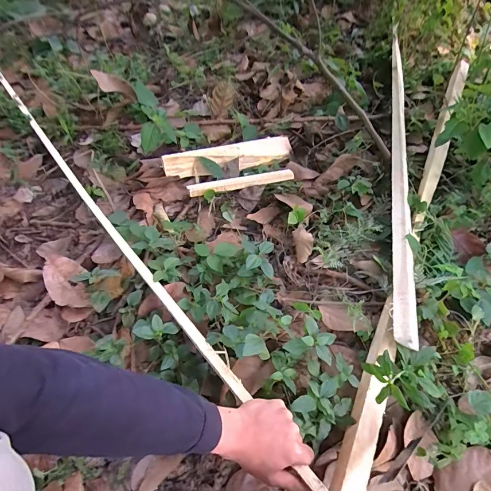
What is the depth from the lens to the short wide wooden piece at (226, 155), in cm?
87.1
